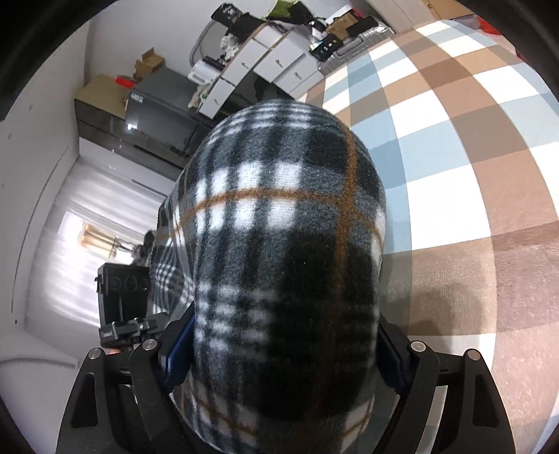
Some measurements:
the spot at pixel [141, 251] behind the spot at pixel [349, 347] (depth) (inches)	69.6
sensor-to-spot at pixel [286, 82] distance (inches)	44.5
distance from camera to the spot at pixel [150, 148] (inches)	73.1
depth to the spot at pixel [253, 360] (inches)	2.4
